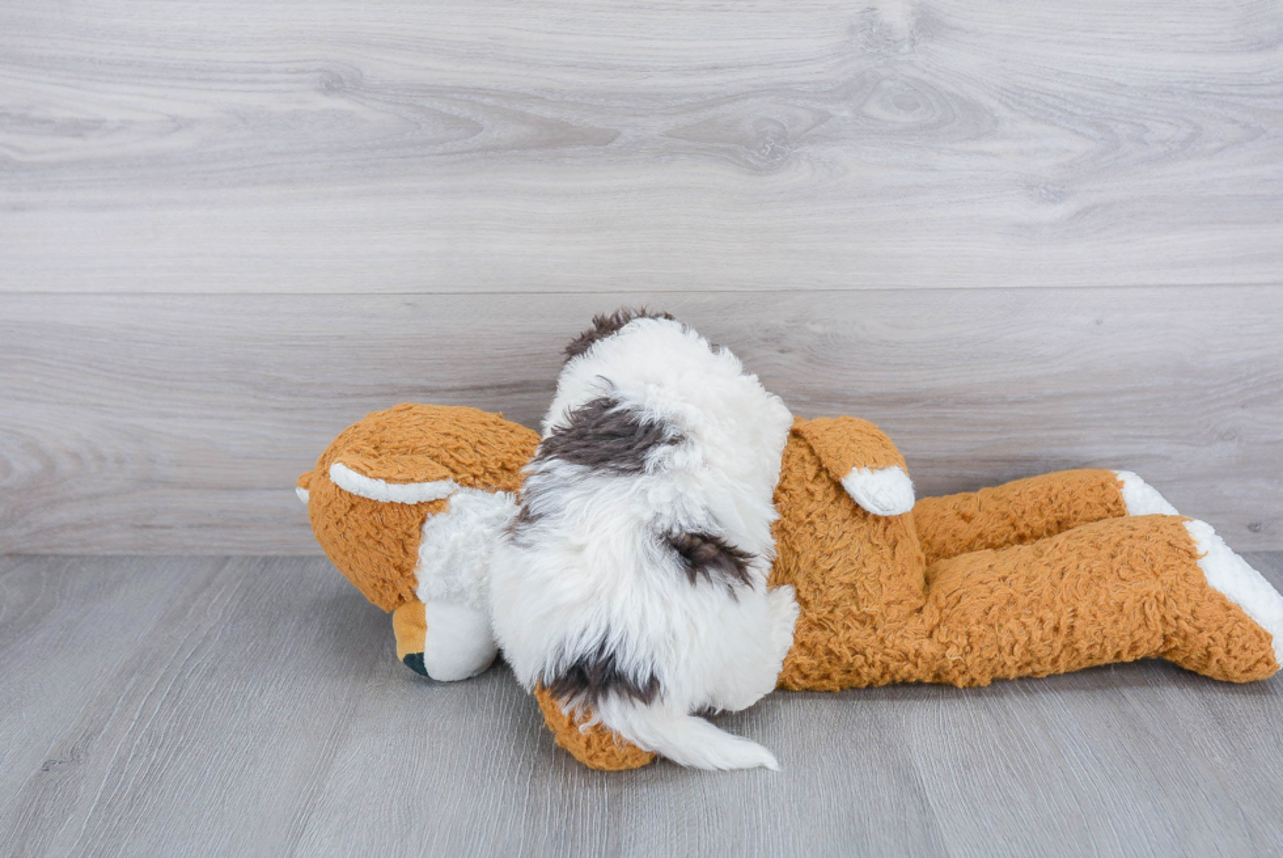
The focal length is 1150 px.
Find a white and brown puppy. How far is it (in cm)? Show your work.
Location: (652, 544)
Edge pixels: (648, 316), (652, 748)
Apparent span = √((652 − 648)² + (748 − 316)²) = 432 px
Real span ≈ 28.0 cm
Distance = focal length × real span ÷ apparent span = 1150 × 28.0 ÷ 432 = 74.5 cm
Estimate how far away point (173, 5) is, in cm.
91.2
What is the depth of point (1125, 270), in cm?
95.2
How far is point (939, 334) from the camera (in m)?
0.97
